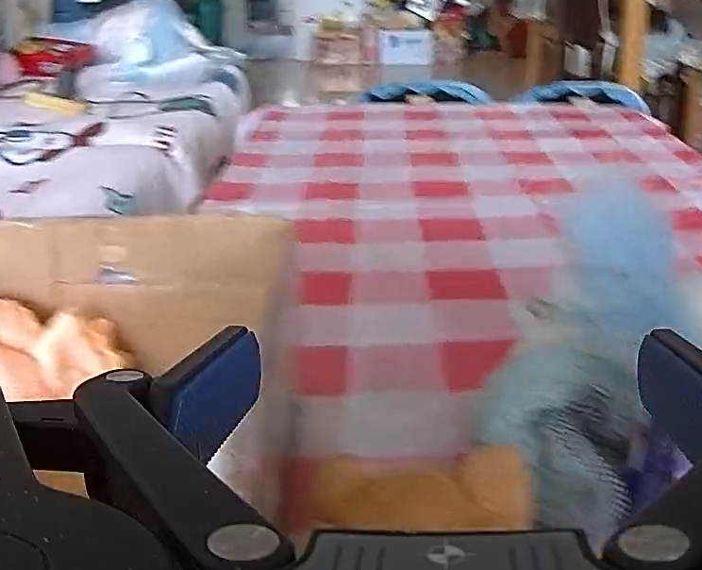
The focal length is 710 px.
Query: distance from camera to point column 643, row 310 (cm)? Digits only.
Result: 29.8
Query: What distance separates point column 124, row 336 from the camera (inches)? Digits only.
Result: 14.7
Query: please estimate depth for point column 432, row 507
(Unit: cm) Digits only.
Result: 22.1
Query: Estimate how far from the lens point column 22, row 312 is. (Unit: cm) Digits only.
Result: 34.6
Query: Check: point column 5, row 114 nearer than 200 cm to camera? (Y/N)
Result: Y.
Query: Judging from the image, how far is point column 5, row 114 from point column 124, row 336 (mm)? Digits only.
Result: 1199
